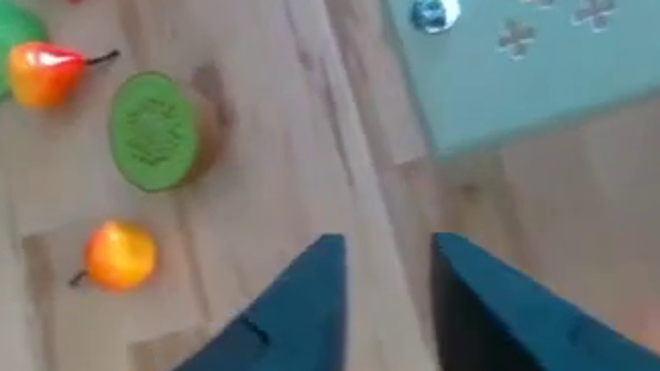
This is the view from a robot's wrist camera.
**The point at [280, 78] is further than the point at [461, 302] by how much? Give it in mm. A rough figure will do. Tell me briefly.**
Around 210 millimetres deeper.

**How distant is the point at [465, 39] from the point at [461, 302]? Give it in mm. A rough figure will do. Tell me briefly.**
~60 millimetres

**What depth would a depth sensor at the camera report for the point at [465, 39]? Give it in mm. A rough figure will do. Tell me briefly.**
Close to 128 millimetres.

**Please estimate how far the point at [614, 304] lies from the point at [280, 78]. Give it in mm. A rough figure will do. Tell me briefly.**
About 169 millimetres, straight-line.

